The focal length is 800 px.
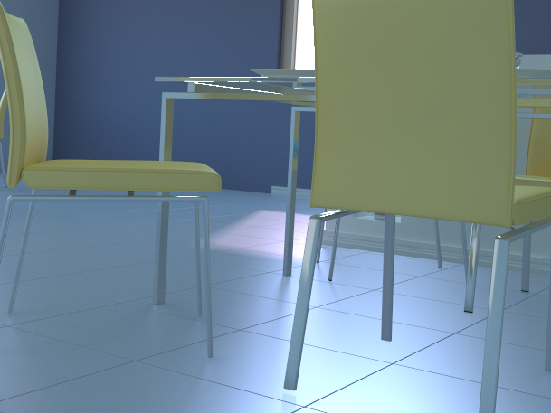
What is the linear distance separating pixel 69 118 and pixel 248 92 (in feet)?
18.3

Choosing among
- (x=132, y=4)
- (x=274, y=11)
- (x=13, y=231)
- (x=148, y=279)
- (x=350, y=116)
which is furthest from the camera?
(x=132, y=4)

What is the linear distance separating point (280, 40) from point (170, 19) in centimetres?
111

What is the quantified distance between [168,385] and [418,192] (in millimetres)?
561

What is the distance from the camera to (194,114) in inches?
260

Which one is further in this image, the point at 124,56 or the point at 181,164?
the point at 124,56

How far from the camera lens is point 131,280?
2409mm

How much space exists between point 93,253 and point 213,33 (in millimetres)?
3924

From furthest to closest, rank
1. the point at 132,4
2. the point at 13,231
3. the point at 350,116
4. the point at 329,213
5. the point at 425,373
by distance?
the point at 132,4, the point at 13,231, the point at 425,373, the point at 329,213, the point at 350,116

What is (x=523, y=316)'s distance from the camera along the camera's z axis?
2.20 metres

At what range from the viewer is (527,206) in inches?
53.6

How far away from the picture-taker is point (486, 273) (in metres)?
2.91

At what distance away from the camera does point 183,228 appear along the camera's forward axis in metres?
3.76

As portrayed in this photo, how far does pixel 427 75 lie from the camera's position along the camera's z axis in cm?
130

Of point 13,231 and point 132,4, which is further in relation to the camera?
point 132,4

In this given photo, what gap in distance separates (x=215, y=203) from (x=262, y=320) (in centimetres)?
316

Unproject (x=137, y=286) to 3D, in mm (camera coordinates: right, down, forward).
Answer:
(-397, 232, 2318)

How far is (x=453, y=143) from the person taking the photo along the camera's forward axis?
130 cm

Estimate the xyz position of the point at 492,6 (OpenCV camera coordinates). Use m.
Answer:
(0.33, -0.31, 1.22)

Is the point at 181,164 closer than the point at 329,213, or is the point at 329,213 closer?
the point at 329,213

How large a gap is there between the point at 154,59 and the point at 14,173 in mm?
5447

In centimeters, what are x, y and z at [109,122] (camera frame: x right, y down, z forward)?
(-148, -75, 714)

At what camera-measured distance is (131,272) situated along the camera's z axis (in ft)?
8.35
